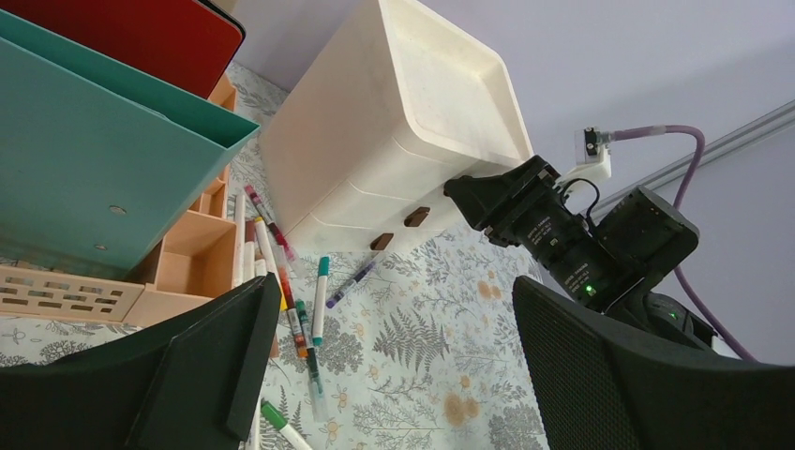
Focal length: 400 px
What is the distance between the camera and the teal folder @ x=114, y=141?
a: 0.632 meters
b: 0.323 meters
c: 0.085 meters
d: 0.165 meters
d
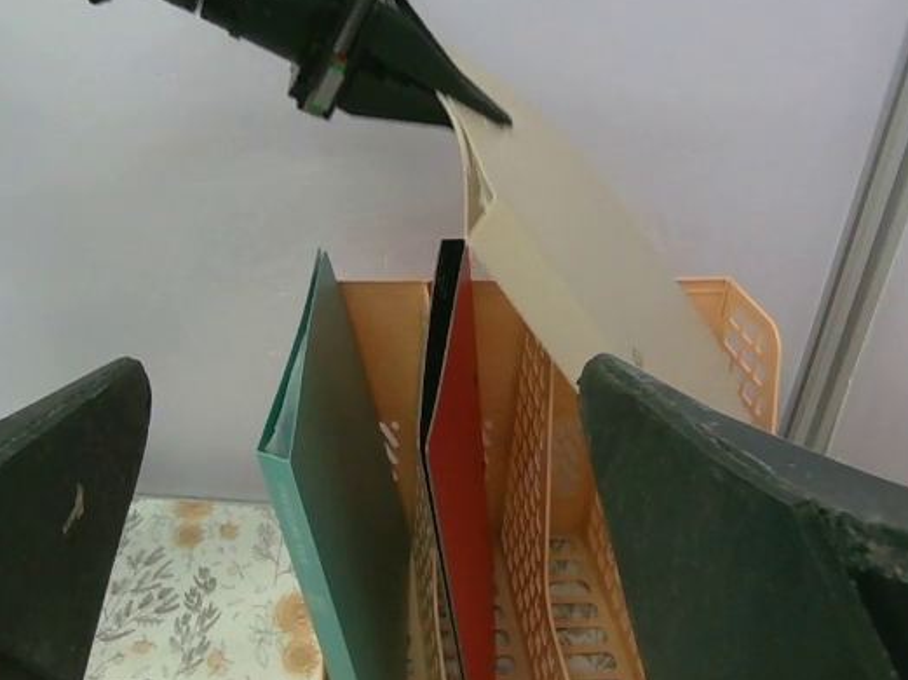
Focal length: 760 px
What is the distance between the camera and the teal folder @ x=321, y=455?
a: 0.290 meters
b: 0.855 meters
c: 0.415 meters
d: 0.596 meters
c
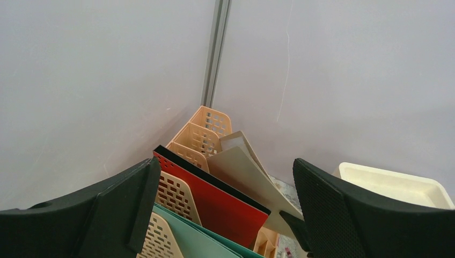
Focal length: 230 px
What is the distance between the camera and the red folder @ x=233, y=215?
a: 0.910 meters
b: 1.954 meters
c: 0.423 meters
c
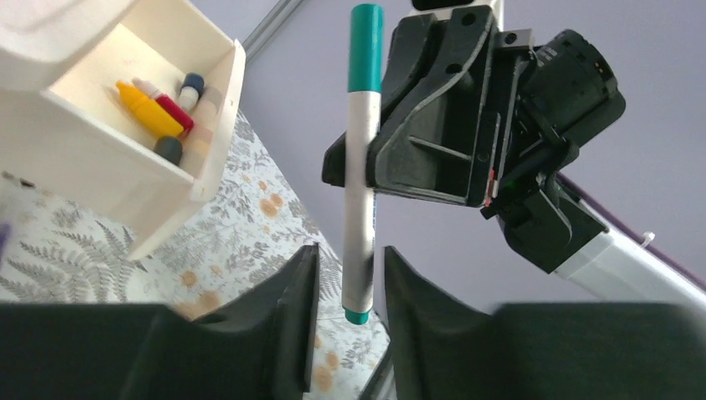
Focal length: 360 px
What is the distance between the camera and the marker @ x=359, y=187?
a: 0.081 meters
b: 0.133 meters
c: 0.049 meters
b
